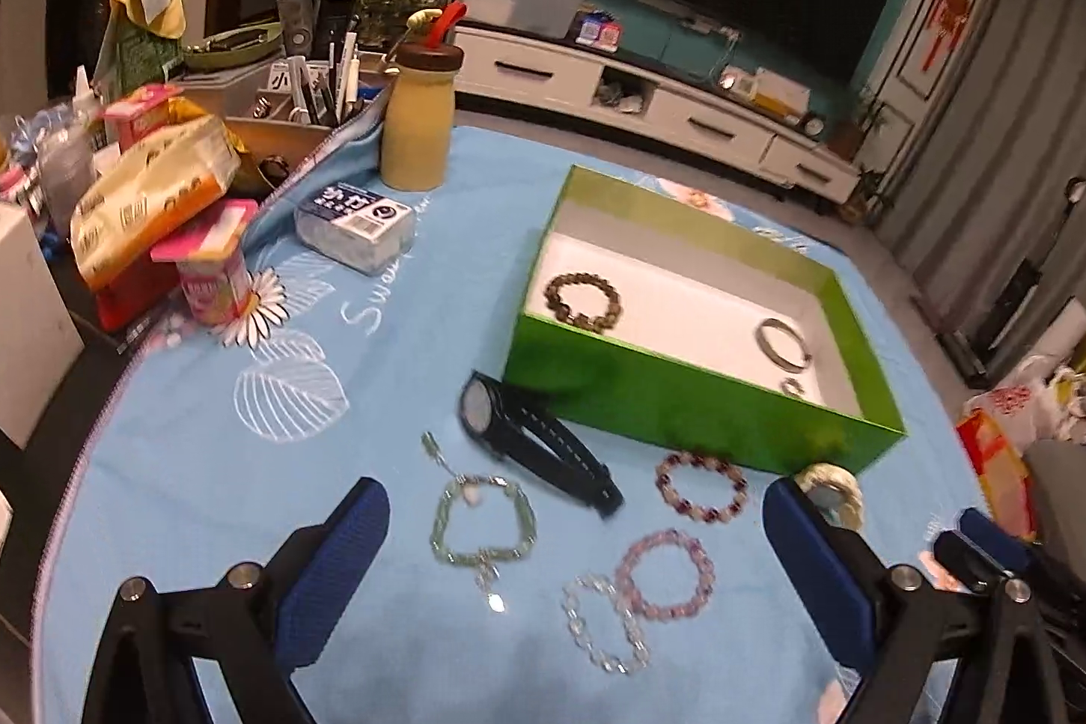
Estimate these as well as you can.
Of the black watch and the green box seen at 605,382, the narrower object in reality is the black watch.
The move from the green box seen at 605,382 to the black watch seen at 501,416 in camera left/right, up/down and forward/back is 55 mm left, 17 mm down and 16 mm back.
